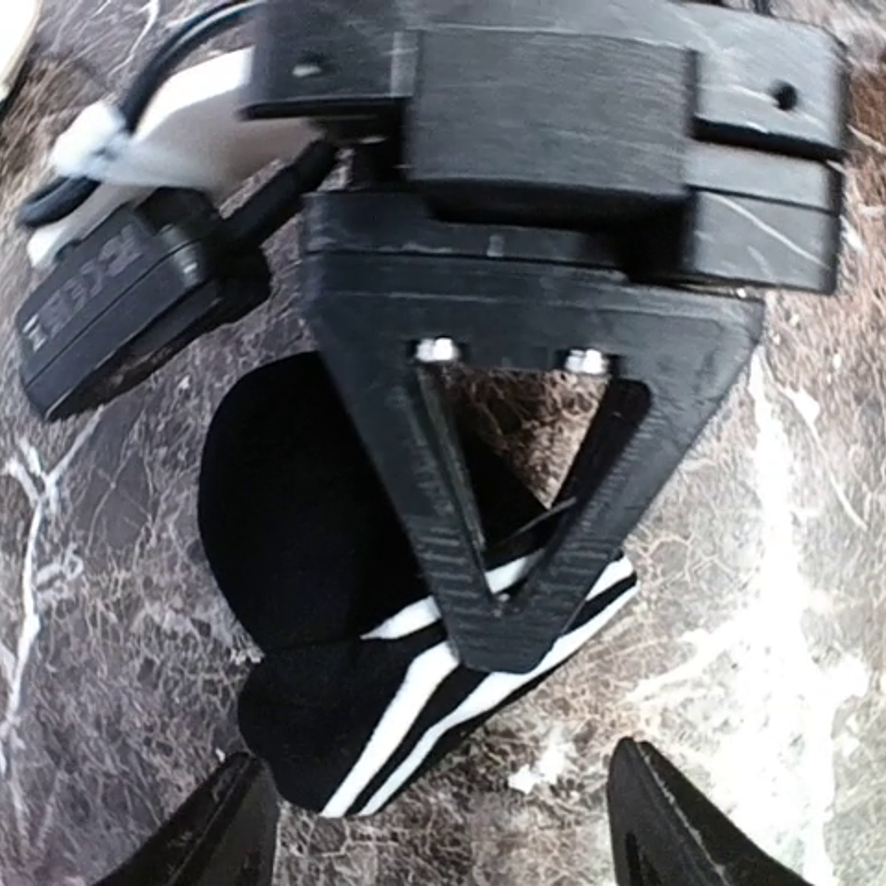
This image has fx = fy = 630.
- With x forward, y left, z up as the camera axes, give the position of the sock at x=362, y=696 relative to the gripper's fingertips in mm.
= (28, 15, 4)
